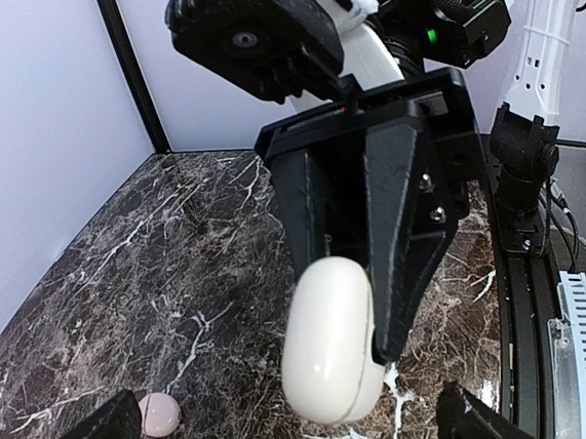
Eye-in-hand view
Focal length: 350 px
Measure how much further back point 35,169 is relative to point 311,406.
around 0.445 meters
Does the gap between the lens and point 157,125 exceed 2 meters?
no
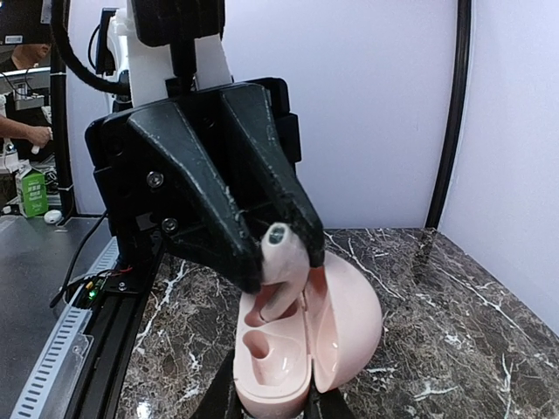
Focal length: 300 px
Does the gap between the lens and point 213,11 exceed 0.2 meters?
no
